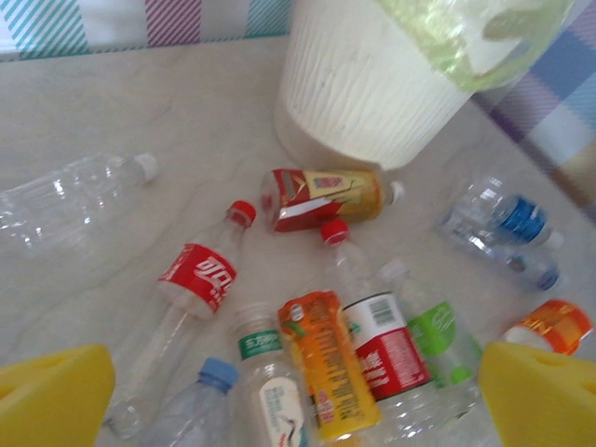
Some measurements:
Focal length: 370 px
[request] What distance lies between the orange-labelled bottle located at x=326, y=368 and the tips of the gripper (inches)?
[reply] 9.7 inches.
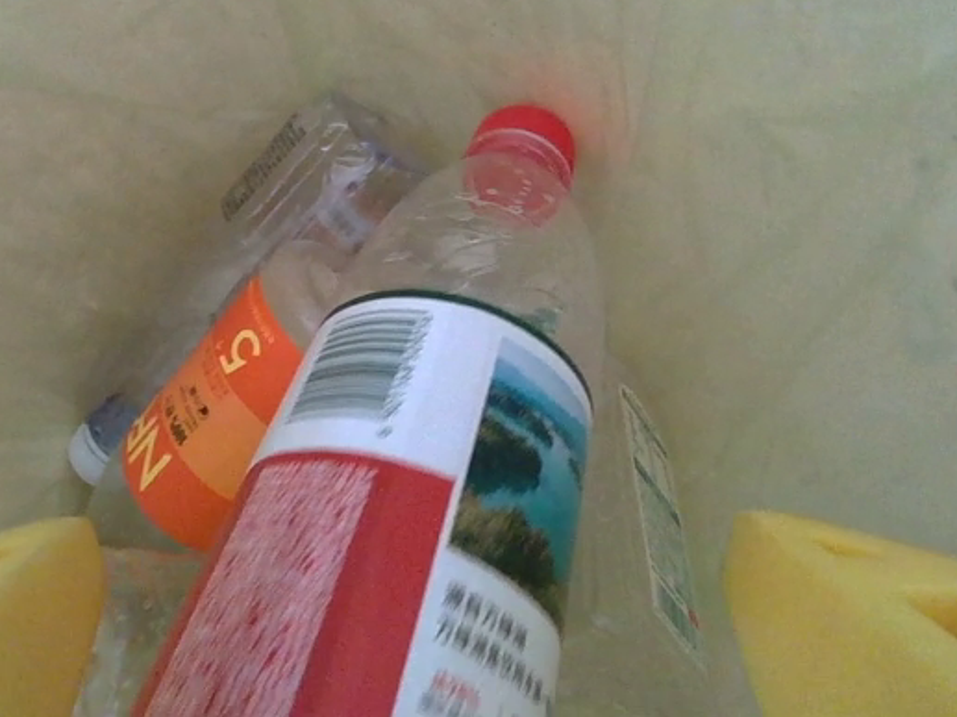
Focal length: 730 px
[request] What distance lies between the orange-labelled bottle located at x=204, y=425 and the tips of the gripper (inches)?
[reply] 4.9 inches.
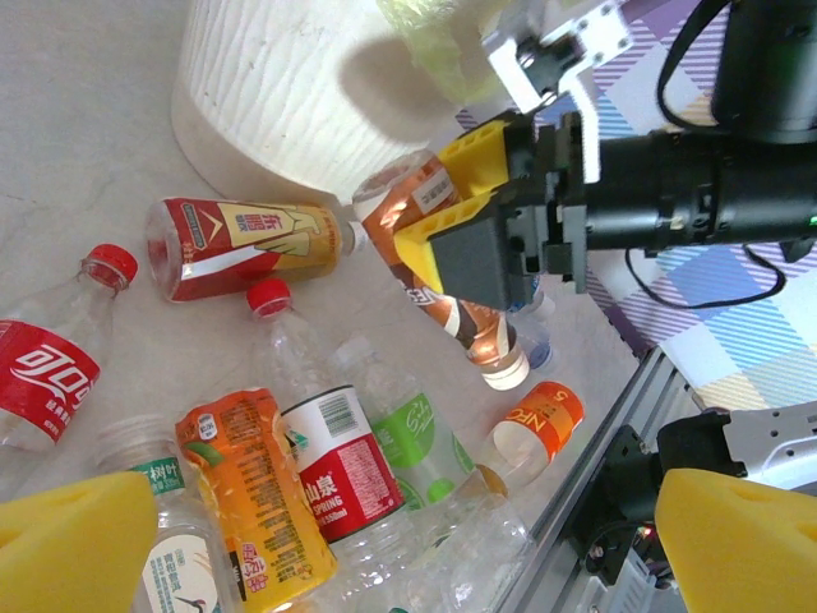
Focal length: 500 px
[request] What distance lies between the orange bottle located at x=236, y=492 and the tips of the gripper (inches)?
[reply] 9.0 inches.
